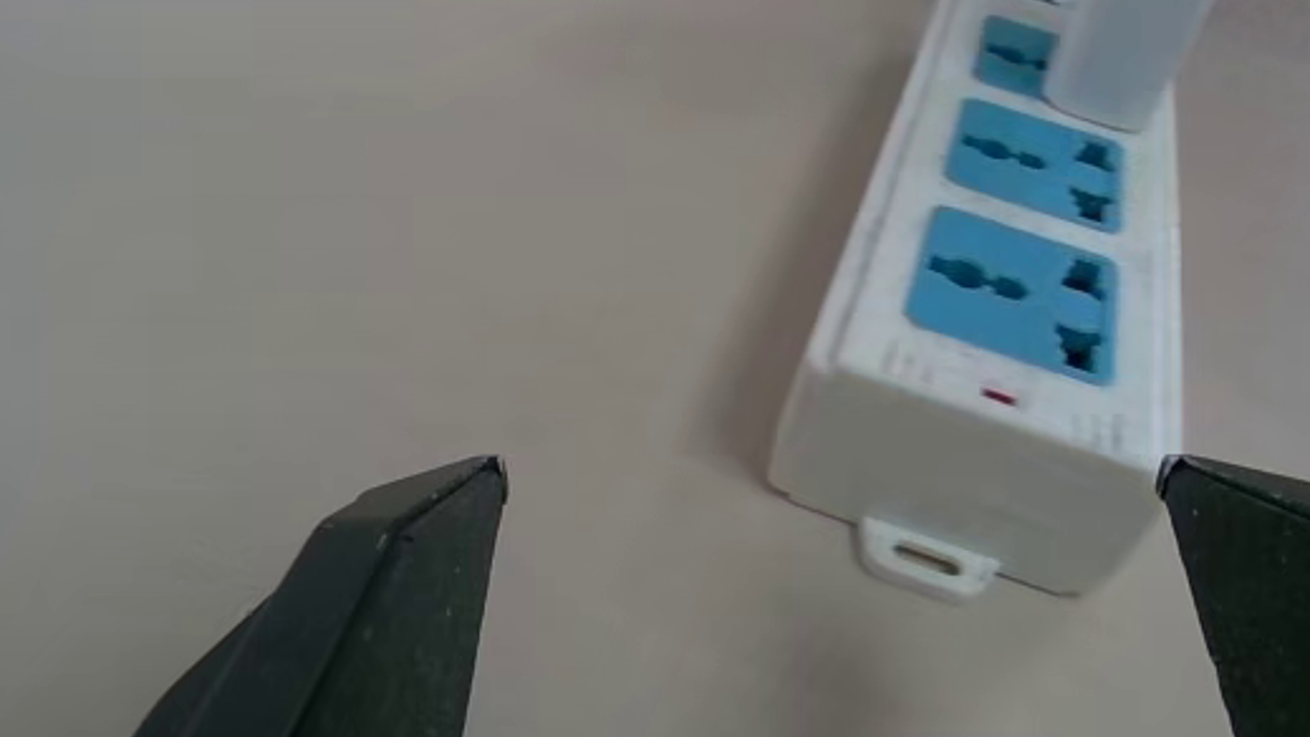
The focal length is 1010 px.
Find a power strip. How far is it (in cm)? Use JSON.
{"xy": [980, 412], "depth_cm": 14.5}
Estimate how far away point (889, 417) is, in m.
0.150
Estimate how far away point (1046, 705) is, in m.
0.159
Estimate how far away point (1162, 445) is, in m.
0.147
